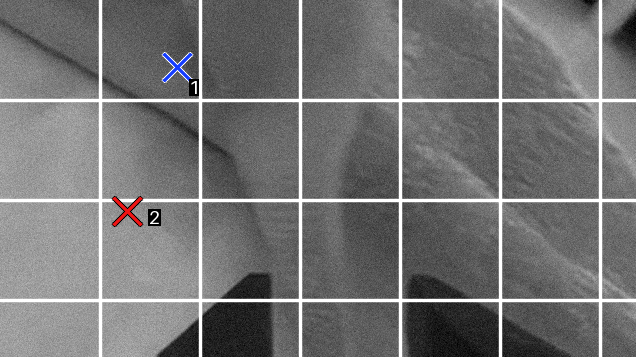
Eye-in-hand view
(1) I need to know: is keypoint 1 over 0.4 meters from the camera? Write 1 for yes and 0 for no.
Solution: 0
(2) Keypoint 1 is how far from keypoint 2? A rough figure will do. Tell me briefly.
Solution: The distance of keypoint 2 from keypoint 1 is about 0.04 meters.
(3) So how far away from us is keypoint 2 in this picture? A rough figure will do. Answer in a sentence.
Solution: From the viewpoint of this photo, keypoint 2 is 0.13 meters away.
